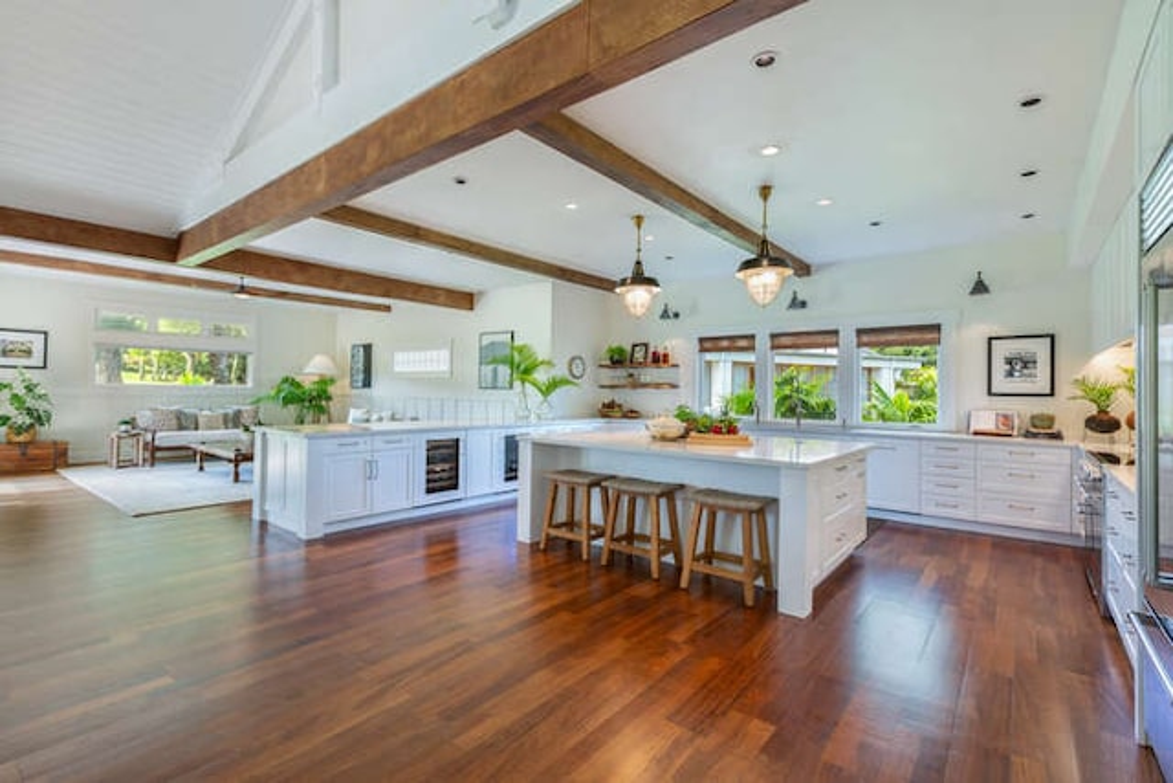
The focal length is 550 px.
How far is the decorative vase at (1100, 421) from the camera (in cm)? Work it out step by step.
Opposite edges: (1083, 423), (1120, 423)
Real size ≈ 29.3 cm
Apparent size = 1120 − 1083 = 37 px
Distance = focal length × real size / apparent size = 550 × 29.3 / 37 = 435.5 cm
